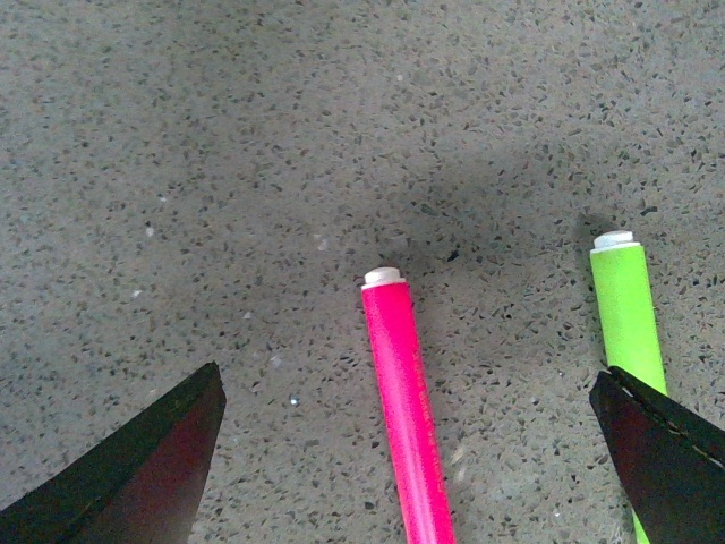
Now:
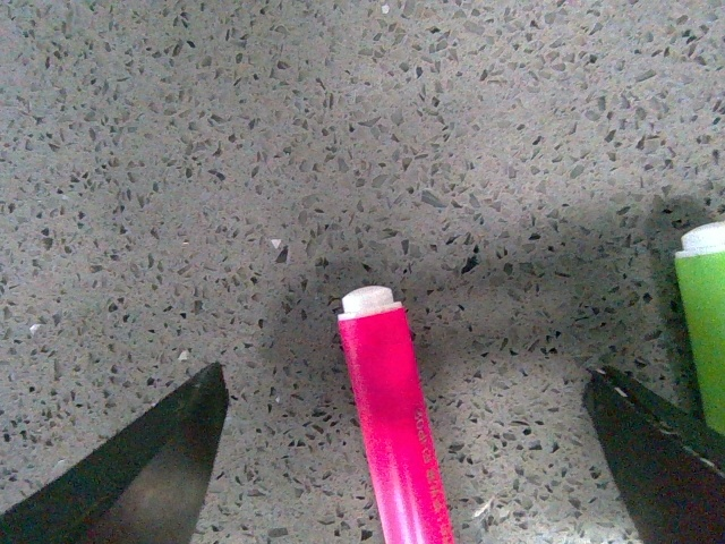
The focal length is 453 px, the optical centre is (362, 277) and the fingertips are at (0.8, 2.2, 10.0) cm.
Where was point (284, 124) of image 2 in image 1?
[326, 154]
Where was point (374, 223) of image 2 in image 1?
[387, 225]
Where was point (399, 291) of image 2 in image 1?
[403, 272]
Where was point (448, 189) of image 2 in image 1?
[439, 203]
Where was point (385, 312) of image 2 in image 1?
[395, 284]
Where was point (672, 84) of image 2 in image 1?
[592, 138]
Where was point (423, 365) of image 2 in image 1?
[419, 324]
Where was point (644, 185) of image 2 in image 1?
[572, 205]
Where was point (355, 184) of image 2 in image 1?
[375, 197]
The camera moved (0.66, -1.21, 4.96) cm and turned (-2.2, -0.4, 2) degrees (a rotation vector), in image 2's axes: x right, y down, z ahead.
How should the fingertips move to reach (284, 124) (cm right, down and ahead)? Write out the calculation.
Match in image 1: (326, 154)
Lens distortion: small
Without the rotation = (326, 154) rotated by (2.2, 0.4, -2) degrees = (324, 136)
Parallax in x = 324 - 284 = 40 px
Pixels from centre = 324 - 362 = -38 px
Depth = (focal length * move right - pixels from centre * move ahead) / parallax = (453 * 0.66 - (-38) * 4.96) / 40 = (298.98 - (-188.48)) / 40 = 487.46 / 40 = 12.2 cm
Right of the camera = (x - centre x) * depth / focal length = (284 - 362) * 12.2 / 453 = -2.1 cm
Down from the camera = (y - centre y) * depth / focal length = (124 - 277) * 12.2 / 453 = -4.1 cm
From the fingertips = (right, down, depth) - fingertips = (-2.1, -4.1, 12.2) - (0.8, 2.2, 10.0) = (-2.9, -6.3, 2.2) cm
Is that point where the fingertips would close? no
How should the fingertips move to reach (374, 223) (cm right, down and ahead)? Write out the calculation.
Match in image 1: (387, 225)
Lens distortion: small
Without the rotation = (387, 225) rotated by (2.2, 0.4, -2) degrees = (388, 206)
Parallax in y = 206 - 223 = -17 px
Pixels from centre = 206 - 277 = -71 px
Depth = (focal length * move down - pixels from centre * move ahead) / parallax = (453 * (-1.21) - (-71) * 4.96) / (-17) = (-548.13 - (-352.16)) / (-17) = -195.97 / (-17) = 11.5 cm
Right of the camera = (x - centre x) * depth / focal length = (374 - 362) * 11.5 / 453 = 0.3 cm
Down from the camera = (y - centre y) * depth / focal length = (223 - 277) * 11.5 / 453 = -1.4 cm
From the fingertips = (right, down, depth) - fingertips = (0.3, -1.4, 11.5) - (0.8, 2.2, 10.0) = (-0.5, -3.6, 1.5) cm
Is that point where the fingertips would close? no
